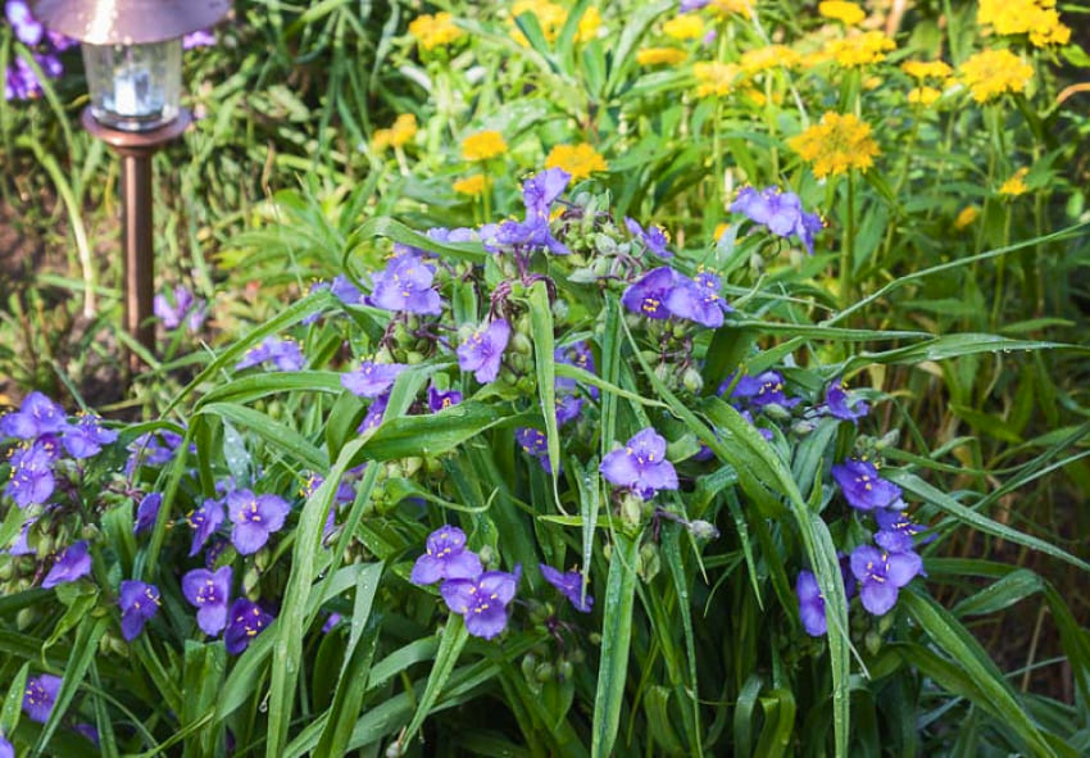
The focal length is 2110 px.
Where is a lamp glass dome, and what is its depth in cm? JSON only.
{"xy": [135, 84], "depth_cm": 178.2}
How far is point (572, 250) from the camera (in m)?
1.16
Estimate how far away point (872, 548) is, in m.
1.17
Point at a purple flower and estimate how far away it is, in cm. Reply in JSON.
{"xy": [779, 213], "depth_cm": 127.6}
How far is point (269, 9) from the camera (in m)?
2.35
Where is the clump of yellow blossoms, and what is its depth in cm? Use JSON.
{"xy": [836, 145], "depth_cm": 150.1}
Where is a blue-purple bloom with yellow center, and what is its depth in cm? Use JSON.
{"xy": [482, 600], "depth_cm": 112.9}
